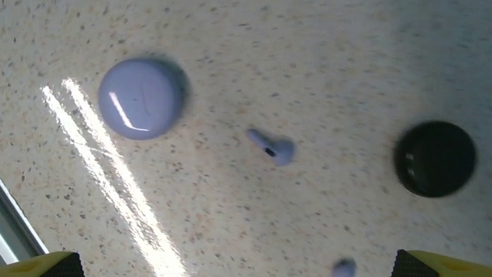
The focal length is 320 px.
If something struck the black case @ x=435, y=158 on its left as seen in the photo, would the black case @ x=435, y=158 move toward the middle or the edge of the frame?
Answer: the edge
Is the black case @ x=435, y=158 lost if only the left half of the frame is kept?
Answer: yes
